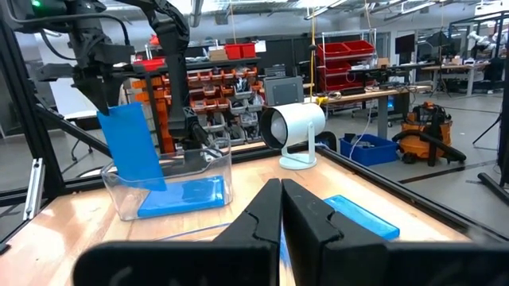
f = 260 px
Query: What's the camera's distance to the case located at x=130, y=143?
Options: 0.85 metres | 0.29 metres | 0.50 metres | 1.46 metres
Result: 0.50 metres
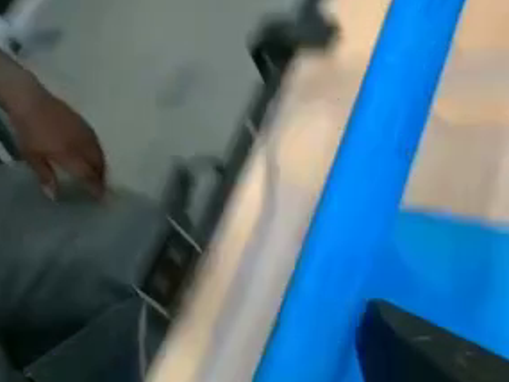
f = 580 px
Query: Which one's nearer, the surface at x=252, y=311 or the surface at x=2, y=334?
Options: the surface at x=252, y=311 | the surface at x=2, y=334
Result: the surface at x=252, y=311
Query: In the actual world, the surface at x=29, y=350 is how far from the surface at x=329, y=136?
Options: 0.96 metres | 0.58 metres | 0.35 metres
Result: 0.58 metres
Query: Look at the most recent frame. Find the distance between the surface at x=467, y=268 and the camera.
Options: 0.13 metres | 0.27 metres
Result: 0.27 metres
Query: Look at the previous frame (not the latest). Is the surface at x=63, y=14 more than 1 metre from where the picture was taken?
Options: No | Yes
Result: No
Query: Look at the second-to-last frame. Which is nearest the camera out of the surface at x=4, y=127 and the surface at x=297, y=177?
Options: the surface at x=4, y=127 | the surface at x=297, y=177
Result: the surface at x=297, y=177
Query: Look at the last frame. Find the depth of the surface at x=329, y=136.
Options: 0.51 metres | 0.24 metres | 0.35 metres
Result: 0.35 metres
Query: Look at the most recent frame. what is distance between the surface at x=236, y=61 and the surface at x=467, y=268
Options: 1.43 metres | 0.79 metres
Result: 1.43 metres
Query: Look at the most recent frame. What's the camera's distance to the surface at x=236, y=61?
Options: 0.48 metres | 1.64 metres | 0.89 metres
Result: 1.64 metres
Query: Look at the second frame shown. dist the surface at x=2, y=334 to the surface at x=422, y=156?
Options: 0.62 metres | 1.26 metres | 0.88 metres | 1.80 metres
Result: 0.62 metres
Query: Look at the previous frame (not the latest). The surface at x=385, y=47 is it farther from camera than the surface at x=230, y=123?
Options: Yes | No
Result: Yes
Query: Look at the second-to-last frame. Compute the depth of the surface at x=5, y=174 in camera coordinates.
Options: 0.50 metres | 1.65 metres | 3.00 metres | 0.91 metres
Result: 3.00 metres
